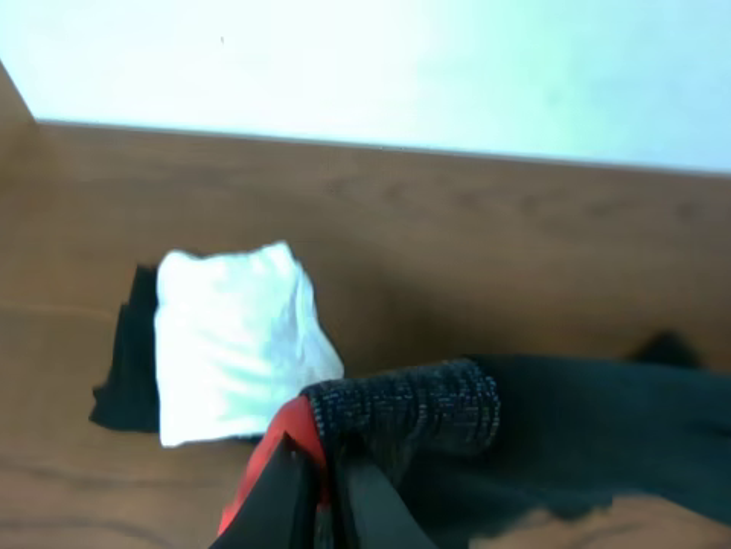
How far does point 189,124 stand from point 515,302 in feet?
1.90

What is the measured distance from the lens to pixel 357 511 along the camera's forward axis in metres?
0.06

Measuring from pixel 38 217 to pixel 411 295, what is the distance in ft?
1.81

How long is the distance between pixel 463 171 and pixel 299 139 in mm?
272

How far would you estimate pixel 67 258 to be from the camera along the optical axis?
65.0cm

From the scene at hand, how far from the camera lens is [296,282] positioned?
62.0 cm

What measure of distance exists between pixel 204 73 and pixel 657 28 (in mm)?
606

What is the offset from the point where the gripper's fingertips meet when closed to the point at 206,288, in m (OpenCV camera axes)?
(-0.172, -0.017, 0.455)

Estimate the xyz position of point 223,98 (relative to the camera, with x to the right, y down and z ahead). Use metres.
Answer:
(-0.222, -0.273, 0.749)

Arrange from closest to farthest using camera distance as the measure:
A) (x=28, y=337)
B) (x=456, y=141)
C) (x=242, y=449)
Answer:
(x=242, y=449)
(x=28, y=337)
(x=456, y=141)

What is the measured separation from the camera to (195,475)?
1.707 feet

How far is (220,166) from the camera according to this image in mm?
764

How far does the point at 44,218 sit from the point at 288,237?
36.0 centimetres

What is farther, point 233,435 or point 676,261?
point 676,261

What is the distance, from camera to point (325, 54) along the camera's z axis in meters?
0.69

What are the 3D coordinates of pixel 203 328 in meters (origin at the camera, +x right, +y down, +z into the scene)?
(-0.176, 0.058, 0.521)

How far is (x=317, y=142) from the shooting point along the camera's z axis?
811mm

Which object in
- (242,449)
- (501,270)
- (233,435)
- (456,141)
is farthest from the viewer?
(456,141)

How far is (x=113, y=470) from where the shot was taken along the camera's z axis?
1.686 feet

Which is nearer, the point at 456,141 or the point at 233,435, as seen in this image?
the point at 233,435

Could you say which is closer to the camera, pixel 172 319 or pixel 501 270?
pixel 172 319

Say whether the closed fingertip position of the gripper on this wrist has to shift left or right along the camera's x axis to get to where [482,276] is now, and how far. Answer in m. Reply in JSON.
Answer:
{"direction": "right", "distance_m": 0.167}

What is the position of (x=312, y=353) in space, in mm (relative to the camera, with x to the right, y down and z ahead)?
(-62, 91, 572)

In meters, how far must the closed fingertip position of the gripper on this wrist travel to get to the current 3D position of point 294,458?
0.02

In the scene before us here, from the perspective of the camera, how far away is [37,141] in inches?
30.04

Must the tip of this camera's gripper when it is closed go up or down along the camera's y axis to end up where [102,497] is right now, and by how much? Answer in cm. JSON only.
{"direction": "down", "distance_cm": 20.3}

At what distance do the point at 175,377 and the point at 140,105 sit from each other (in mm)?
497
